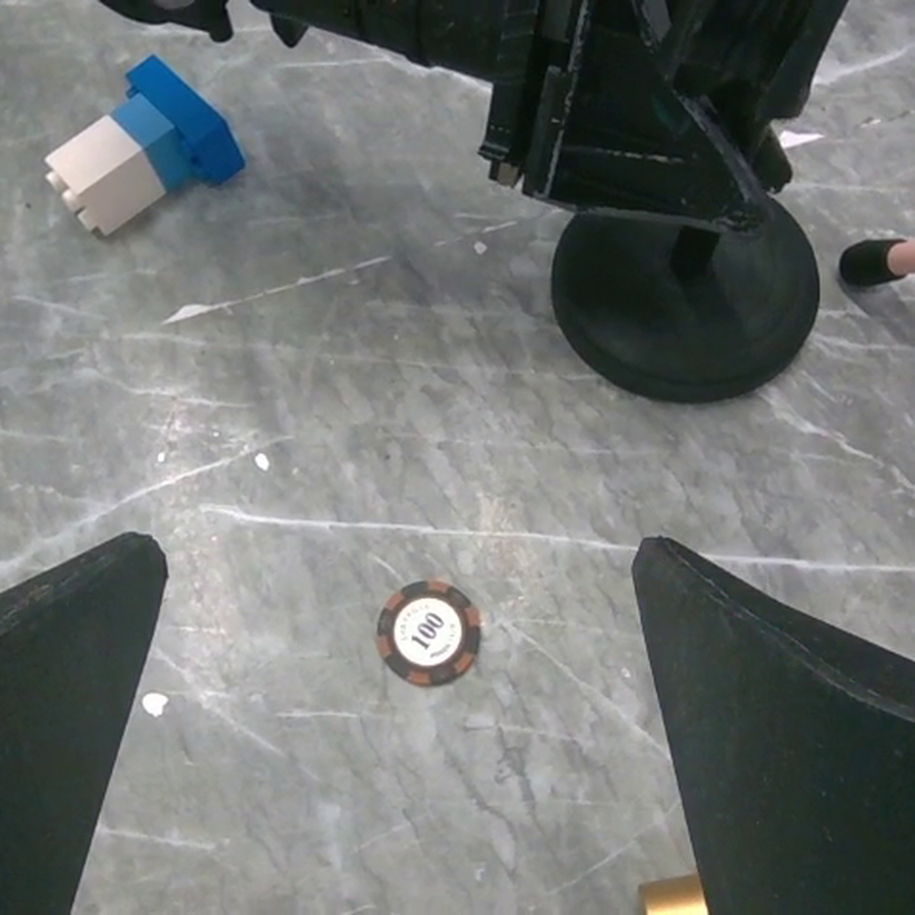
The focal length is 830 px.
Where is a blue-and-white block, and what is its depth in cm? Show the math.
Position in the image: (157, 143)
Edge pixels: (82, 223), (205, 101)
Size in pixels = √((205 - 82)² + (223 - 101)²) = 173 px
Physical size ≈ 8.4 cm
Depth = focal length · physical size / size in pixels = 830 · 8.4 / 173 = 40.3 cm
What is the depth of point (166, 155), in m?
0.404
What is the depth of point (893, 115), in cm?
39.9
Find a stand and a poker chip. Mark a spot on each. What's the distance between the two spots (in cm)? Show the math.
Stand: at (685, 304), depth ≈ 34.8 cm
Poker chip: at (427, 633), depth ≈ 32.0 cm
Gap in the image plane ≈ 17.1 cm
Depth gap = 34.8 - 32.0 = 2.8 cm
Total distance = √(gap in the image plane² + depth gap²) = √(17.1² + 2.8²) = 17.3 cm
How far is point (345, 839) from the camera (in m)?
0.297
